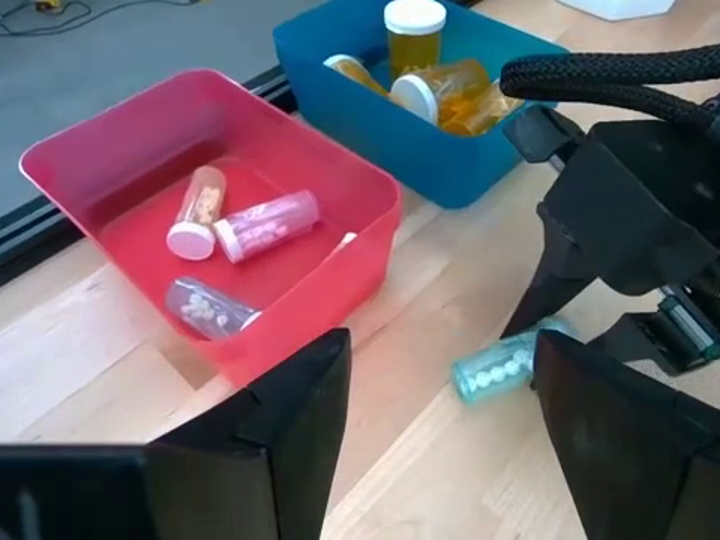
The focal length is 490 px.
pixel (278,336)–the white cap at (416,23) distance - 0.26 m
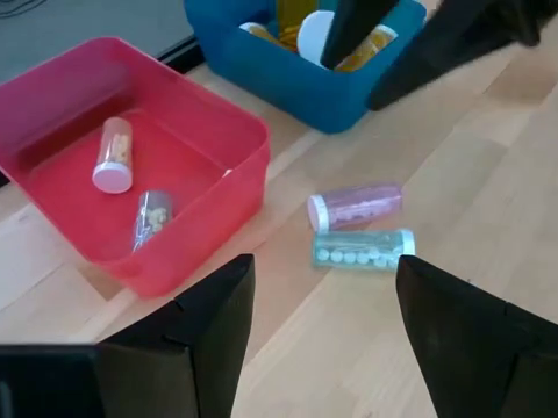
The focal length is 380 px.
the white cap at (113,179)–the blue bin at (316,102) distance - 0.17 m
